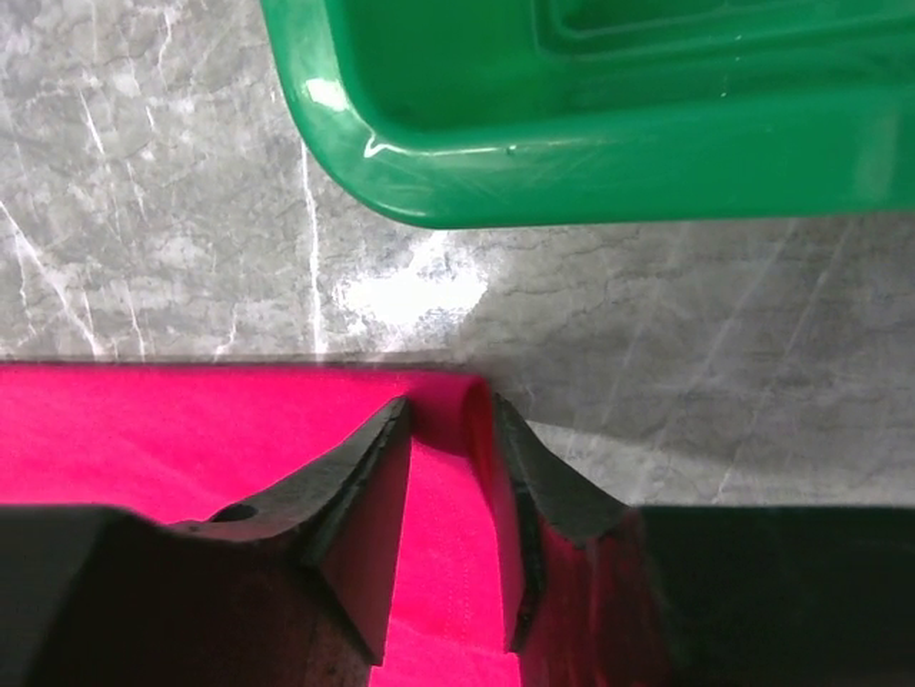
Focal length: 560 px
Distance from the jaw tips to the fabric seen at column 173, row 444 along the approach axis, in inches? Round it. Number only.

1

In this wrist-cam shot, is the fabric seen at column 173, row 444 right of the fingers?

No

